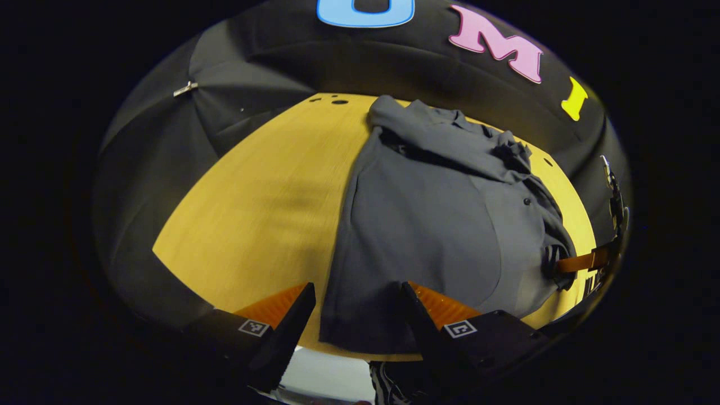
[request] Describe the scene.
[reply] A dark grey garment lies on a yellowish wooden table, with an open gripper in the foreground. Behind the table is black fabric with colorful letters on it. Another orange gripper finger is visible on the right.
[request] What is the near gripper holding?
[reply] Its jaws are open and don't appear to be holding anything.
[request] quick q: the gray shirt at 427,225 under 360 mm from the cam?
[reply] yes
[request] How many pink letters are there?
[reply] There is one pink letter.
[request] From the camera, how far is point 413,229? Report lengths in millimetres. No need to be exact. Answer in a sentence.
[reply] Point 413,229 sits 198 mm from the camera.
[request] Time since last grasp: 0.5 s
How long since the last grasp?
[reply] 0.5 seconds
[request] How far does the camera sit from point 373,293? Report lengths in millimetres. No need to be exact. Answer in a sentence.
[reply] The camera is separated from point 373,293 by 150 mm.
[request] what is distance of point 495,252 to the camera
Report lengths in millimetres. No need to be exact. Answer in a sentence.
[reply] In this image, the depth of point 495,252 is roughly 176 mm.
